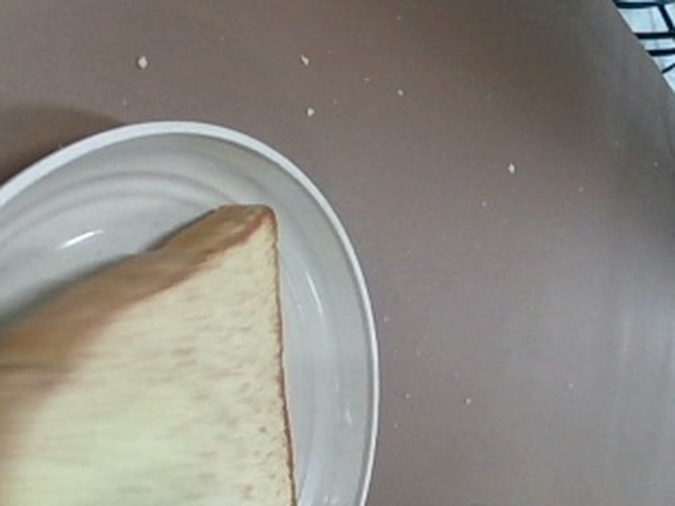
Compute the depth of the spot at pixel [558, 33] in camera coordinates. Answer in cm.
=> 50.8 centimeters
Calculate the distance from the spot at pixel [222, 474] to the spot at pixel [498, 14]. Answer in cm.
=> 30.1 centimeters
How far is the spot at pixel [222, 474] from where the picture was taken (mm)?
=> 233 millimeters
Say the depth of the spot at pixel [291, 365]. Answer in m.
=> 0.298 meters
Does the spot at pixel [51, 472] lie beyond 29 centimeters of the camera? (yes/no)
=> No
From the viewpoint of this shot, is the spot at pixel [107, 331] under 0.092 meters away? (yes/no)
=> No
